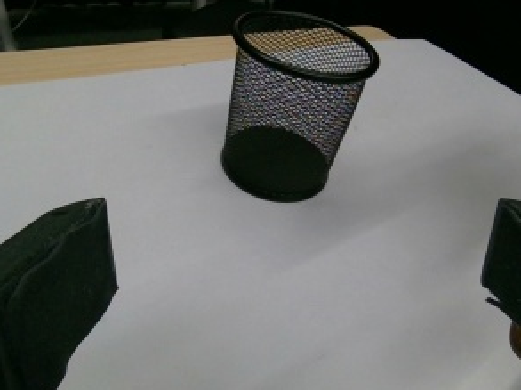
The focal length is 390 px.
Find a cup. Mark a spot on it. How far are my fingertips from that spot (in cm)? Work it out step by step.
Where the fingertips would meet: at (308, 234), depth ≈ 11.2 cm
Cup: at (278, 116), depth ≈ 22.6 cm
Forward = object depth - fingertip depth = 22.6 - 11.2 = 11.4 cm
Right of the fingertips ≈ -0.7 cm
Down from the fingertips ≈ -6.2 cm
Distance = √(forward² + right² + down²) = √(11.4² + (-0.7)² + (-6.2)²) = 13.0 cm
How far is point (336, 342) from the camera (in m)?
0.203
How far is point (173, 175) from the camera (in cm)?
26.7
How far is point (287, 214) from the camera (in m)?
0.262
